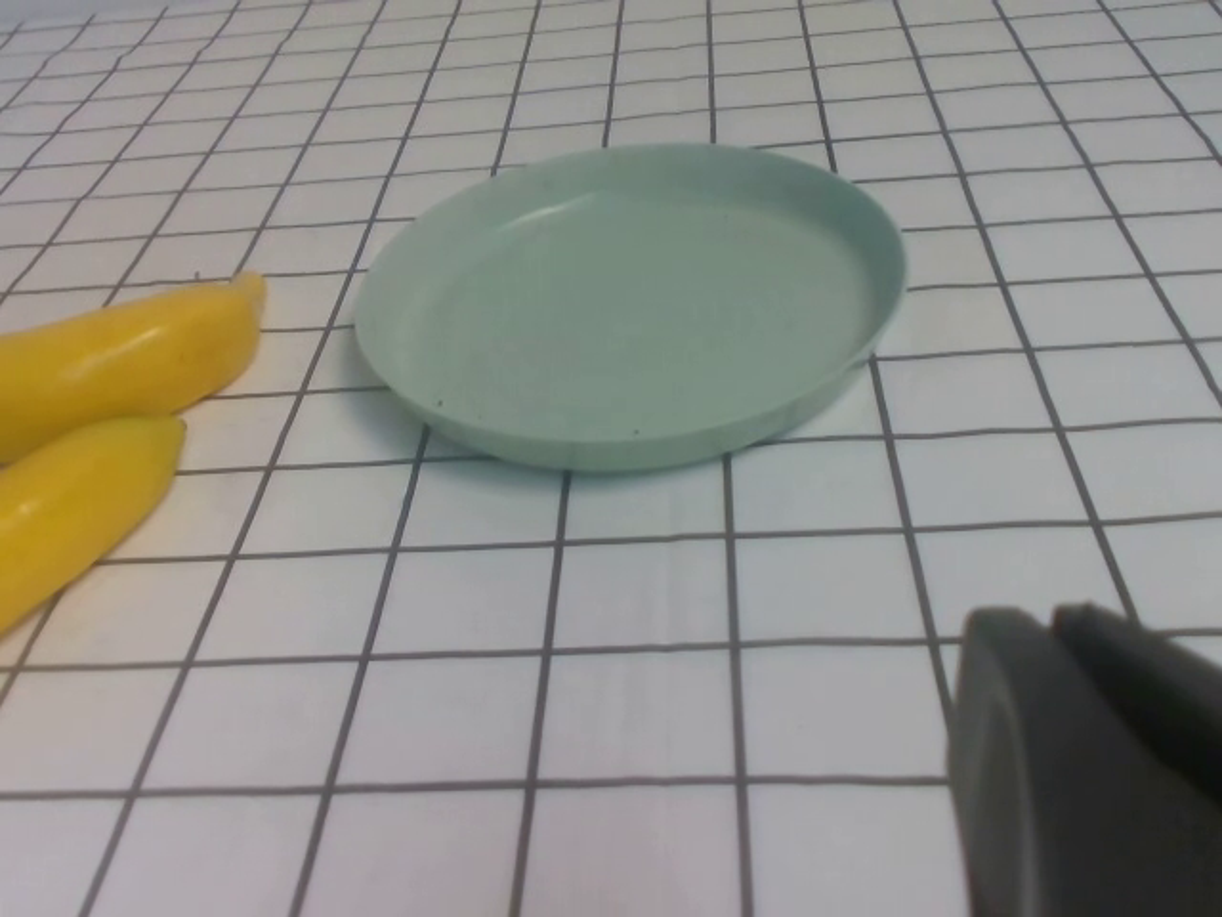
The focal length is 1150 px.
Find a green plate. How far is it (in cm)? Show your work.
Pixel: (632, 308)
Edge pixels: (356, 332), (904, 286)
Apparent span = √((904 - 356)² + (332 - 286)²) = 550 px
True span ≈ 18.9 cm
Distance from the camera = focal length · true span / apparent span = 1150 · 18.9 / 550 = 39.5 cm
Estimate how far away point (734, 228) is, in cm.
45.9
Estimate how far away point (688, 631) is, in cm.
30.6
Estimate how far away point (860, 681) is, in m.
0.288
